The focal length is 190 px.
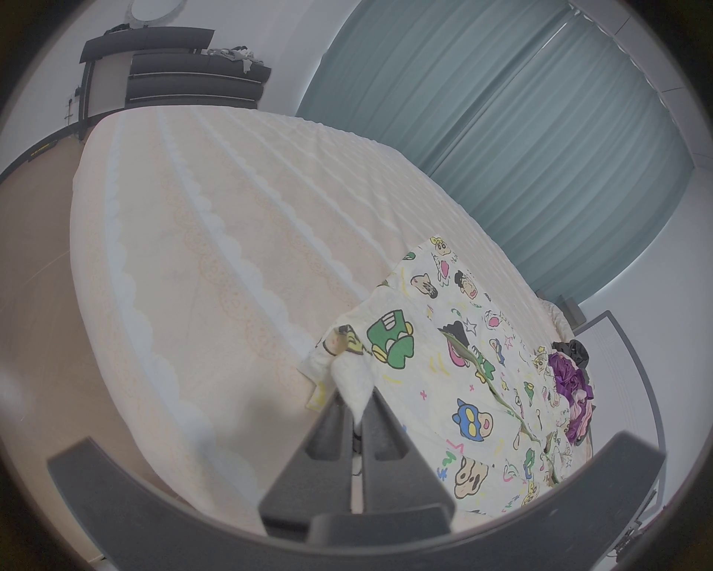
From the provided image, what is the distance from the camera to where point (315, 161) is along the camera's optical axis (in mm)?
309

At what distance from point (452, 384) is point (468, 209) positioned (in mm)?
1547

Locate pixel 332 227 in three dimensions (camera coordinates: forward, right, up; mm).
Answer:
(211, -25, 65)

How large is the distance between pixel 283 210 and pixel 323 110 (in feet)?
6.775

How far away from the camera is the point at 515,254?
4.092 feet

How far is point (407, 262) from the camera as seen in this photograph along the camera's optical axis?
242 millimetres

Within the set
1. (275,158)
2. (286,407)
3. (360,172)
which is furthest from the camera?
(360,172)

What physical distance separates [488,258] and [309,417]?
74.7 centimetres

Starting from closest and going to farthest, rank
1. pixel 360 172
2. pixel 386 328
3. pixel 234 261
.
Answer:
pixel 234 261 < pixel 386 328 < pixel 360 172

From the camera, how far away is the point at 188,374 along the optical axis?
0.240 ft

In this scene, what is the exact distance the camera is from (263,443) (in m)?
0.074

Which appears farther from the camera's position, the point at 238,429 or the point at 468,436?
the point at 468,436

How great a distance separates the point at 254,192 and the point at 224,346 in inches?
6.29

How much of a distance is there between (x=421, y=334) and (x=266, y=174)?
0.253m

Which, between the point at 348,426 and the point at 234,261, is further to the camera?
the point at 234,261

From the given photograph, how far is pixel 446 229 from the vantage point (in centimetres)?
49.1

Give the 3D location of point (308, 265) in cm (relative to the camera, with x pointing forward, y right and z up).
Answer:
(15.9, -4.0, 1.6)

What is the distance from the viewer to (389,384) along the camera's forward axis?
128 mm

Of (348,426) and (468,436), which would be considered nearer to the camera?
(348,426)

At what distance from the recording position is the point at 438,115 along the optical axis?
1082 millimetres

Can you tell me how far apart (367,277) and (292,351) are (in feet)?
0.351

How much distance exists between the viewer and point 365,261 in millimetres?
207

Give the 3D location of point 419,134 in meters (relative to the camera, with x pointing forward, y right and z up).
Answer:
(1.221, 0.497, 1.168)
